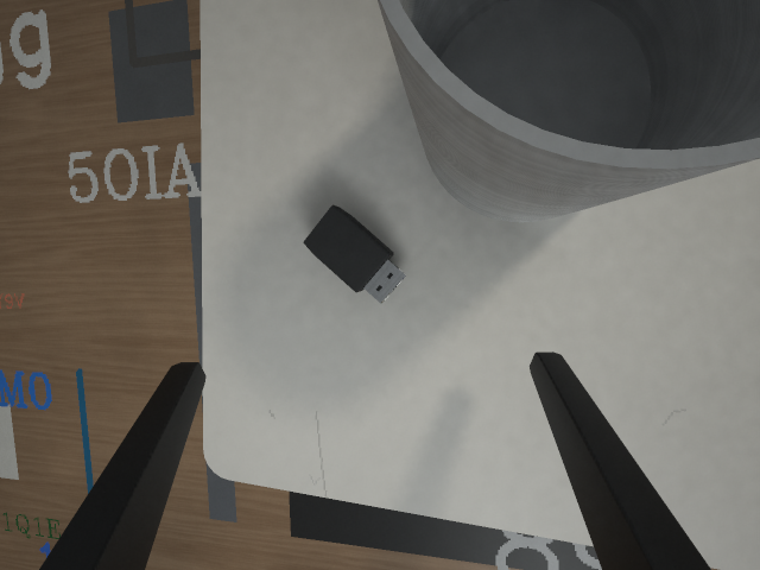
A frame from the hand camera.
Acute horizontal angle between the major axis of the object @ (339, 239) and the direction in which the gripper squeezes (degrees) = 42
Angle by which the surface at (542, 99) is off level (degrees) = 0
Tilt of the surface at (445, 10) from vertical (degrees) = 0
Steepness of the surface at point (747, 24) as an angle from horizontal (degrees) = 90
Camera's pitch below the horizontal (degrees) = 77
